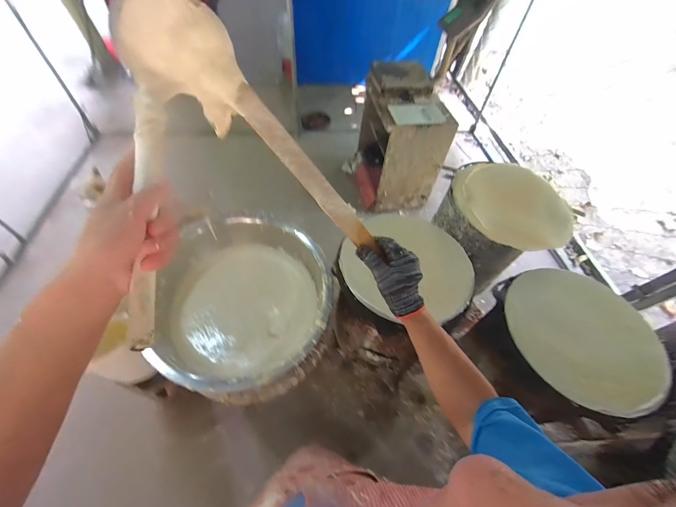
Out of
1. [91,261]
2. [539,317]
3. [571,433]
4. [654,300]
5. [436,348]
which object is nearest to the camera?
[91,261]

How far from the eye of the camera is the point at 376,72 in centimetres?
173.7

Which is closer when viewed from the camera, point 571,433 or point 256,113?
point 256,113

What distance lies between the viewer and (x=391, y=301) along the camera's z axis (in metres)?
0.431

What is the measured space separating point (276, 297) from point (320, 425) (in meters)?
0.693

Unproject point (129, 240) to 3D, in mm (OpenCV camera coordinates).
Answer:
(-181, -11, 248)

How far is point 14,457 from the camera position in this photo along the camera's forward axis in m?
0.226

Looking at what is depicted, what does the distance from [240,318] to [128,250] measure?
2.556ft

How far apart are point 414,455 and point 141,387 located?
1217 mm

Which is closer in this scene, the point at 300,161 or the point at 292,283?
the point at 300,161

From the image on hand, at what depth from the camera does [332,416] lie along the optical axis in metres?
1.322

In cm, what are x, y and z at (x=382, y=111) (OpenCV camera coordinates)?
(25.9, -82.0, 165.9)

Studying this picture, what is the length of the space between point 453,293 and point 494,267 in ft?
1.259

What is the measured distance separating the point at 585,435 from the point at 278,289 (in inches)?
64.94

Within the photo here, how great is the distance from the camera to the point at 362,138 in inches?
85.95

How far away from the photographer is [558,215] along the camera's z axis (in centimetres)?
101.0

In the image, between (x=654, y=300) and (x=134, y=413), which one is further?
(x=654, y=300)

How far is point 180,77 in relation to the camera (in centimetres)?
30.4

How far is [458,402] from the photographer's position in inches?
16.52

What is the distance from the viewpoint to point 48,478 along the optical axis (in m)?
1.007

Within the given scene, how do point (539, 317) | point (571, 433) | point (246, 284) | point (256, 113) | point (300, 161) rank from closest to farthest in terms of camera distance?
point (256, 113), point (300, 161), point (539, 317), point (246, 284), point (571, 433)

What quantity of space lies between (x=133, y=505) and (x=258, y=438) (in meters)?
0.515

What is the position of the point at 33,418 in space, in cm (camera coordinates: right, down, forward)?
(-24.6, 13.4, 23.2)
